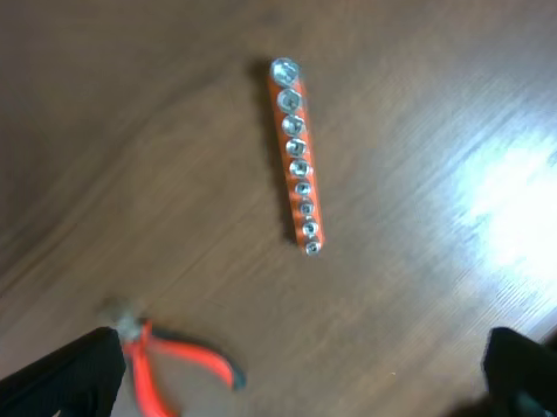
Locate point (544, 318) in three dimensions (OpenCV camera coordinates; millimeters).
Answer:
(203, 84, 276)

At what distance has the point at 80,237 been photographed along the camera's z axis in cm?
25.1

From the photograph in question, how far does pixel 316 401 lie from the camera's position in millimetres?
283

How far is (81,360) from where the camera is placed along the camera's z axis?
8.1cm

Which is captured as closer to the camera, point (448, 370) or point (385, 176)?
point (385, 176)

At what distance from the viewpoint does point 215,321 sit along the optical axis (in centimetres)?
26.7

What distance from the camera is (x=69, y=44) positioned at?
0.227 m

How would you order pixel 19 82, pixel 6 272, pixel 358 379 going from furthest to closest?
1. pixel 358 379
2. pixel 6 272
3. pixel 19 82

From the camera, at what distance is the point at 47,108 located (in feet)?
0.768

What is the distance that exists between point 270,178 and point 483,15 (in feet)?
0.556

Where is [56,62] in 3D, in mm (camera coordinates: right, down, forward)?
(-130, -86, 229)

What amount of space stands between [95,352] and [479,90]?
0.837ft

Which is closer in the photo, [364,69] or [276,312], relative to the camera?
[364,69]

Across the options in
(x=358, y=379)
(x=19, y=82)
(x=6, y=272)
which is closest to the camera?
(x=19, y=82)

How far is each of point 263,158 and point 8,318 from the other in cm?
20.1

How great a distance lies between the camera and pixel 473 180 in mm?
252

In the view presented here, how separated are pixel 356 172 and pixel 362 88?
0.176 feet

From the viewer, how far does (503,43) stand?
23.4 centimetres

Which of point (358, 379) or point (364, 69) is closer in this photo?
point (364, 69)

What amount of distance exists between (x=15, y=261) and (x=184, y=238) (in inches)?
4.28

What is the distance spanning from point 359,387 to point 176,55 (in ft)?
0.862

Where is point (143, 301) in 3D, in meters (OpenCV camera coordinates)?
(-0.091, 0.063, 0.262)

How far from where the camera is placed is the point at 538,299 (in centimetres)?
27.3
